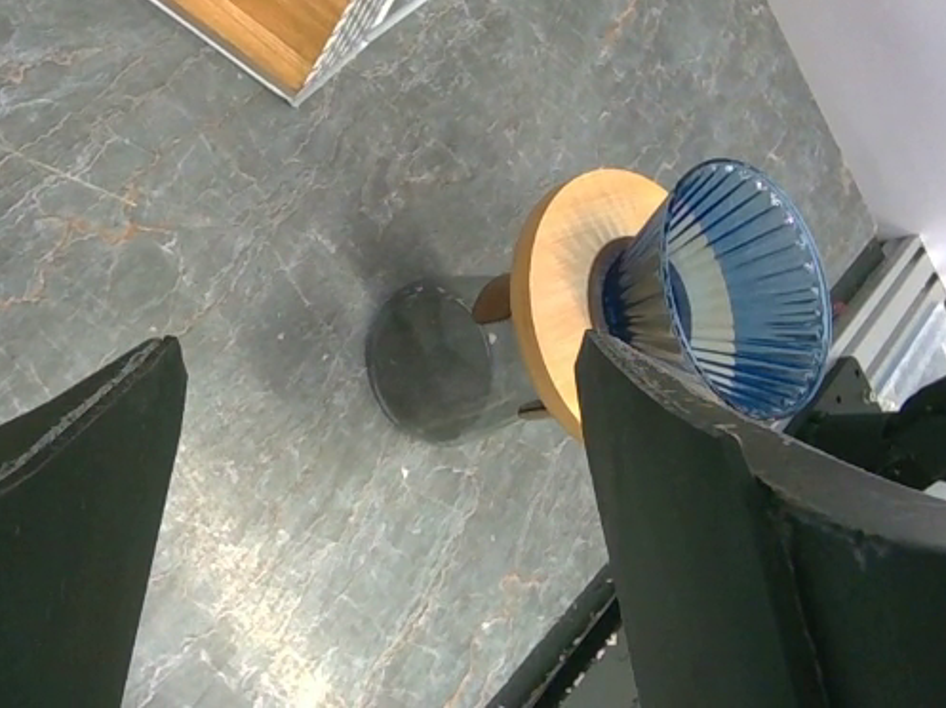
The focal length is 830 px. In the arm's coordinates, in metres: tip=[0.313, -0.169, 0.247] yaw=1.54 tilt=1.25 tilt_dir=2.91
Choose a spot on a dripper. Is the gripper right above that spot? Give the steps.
Dripper: at (722, 286)
Spot straight below the gripper: (91, 446)
Error right in the picture: about 0.212 m
Error up in the picture: about 0.064 m
Picture right, in the arm's axes = (cos(yaw), sin(yaw)) = (cos(1.54), sin(1.54)) = (0.031, 1.000)
Picture up, in the arm's axes = (-sin(yaw), cos(yaw)) = (-1.000, 0.031)
Move = error right * picture right + error up * picture up = 0.212 * (0.031, 1.000) + 0.064 * (-1.000, 0.031) = (-0.057, 0.214) m
Goal = tip + move = (0.313, -0.169) + (-0.057, 0.214) = (0.256, 0.045) m
Distance to move = sqrt((-0.057)^2 + 0.214^2) = 0.221 m
Lined up (within 0.02 m)? 0.221 >= 0.02, so no
